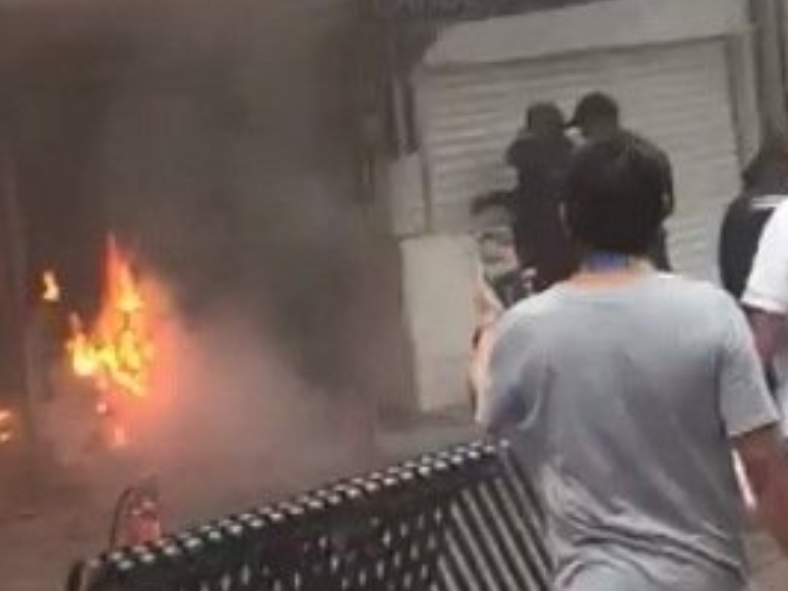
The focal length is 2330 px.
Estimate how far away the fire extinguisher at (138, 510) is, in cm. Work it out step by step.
Endpoints: (139, 480), (139, 547)
Real span ≈ 25.2 cm
Span in the image = 547 − 480 = 67 px
Depth = focal length × real span / span in the image = 2330 × 25.2 / 67 = 876.4 cm
